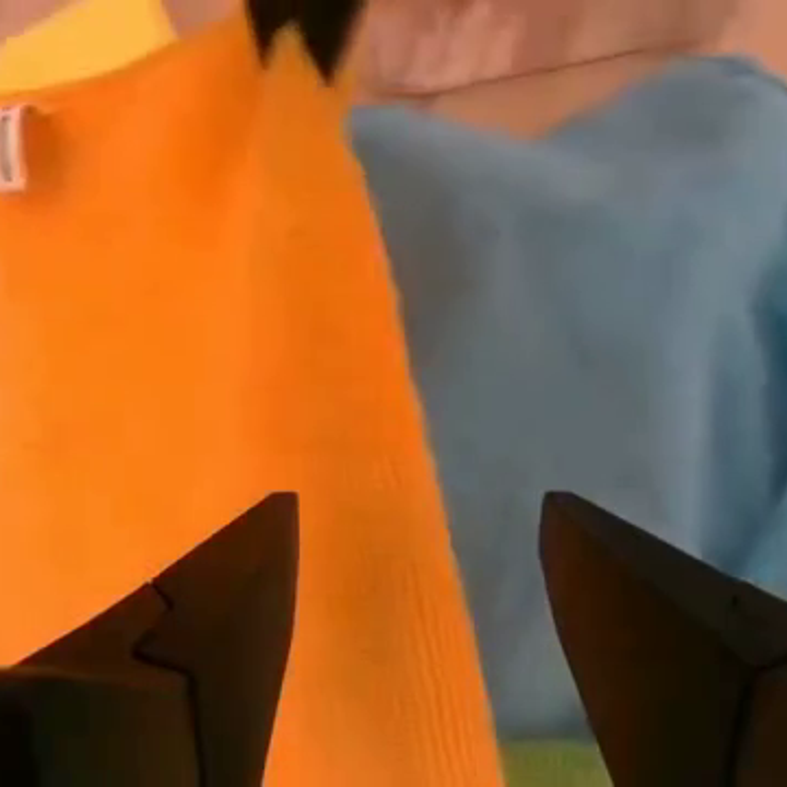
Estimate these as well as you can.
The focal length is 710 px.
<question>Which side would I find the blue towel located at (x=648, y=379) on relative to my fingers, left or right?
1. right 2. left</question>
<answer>1</answer>
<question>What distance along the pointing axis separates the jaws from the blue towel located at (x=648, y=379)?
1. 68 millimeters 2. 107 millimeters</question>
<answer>1</answer>
